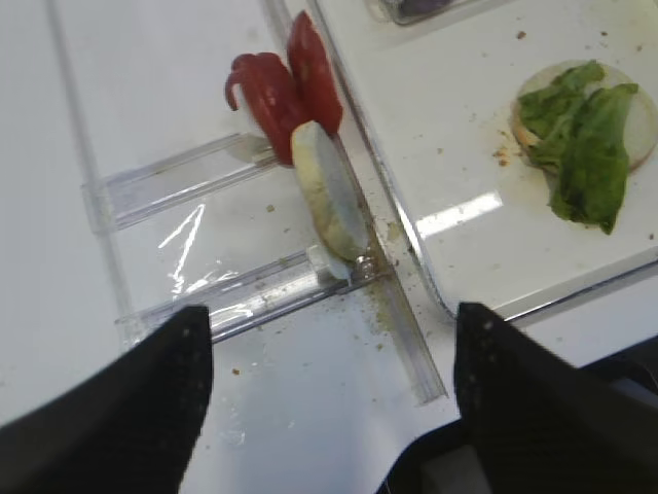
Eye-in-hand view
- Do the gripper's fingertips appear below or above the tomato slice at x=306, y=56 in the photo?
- below
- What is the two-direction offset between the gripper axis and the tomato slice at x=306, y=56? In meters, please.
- left by 0.013 meters; up by 0.052 meters
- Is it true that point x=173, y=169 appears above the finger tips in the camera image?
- yes
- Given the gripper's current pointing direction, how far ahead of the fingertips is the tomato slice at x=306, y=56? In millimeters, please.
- 237 millimeters
